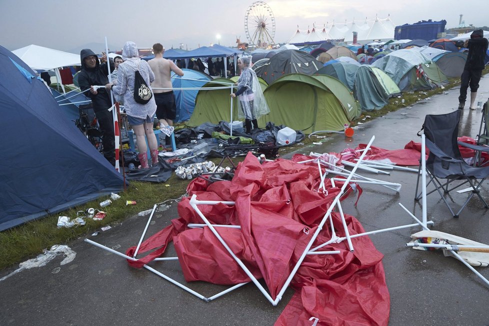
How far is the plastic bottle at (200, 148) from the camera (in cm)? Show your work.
Endpoints: (192, 152), (208, 144)
Actual size: about 34.9 cm
Apparent size = sqrt((208 - 192)^2 + (152 - 144)^2) = 18 px
Focal length: about 310 px
Depth = focal length * actual size / apparent size = 310 * 34.9 / 18 = 601.1 cm
